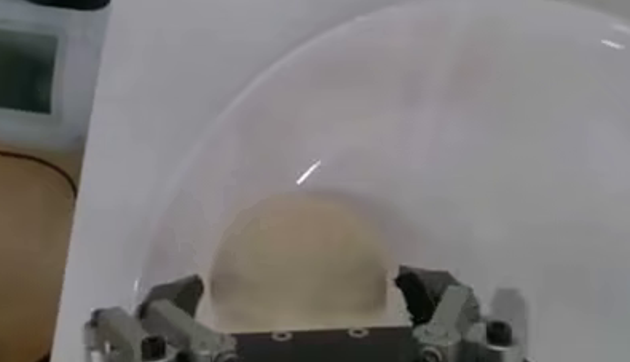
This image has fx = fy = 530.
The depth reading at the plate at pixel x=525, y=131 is 254 mm.
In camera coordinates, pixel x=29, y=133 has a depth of 755 mm.
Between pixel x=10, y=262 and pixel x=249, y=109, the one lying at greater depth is pixel x=10, y=262.
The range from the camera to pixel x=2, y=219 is 974 mm.
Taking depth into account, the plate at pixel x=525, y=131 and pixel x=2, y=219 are 1013 mm apart.
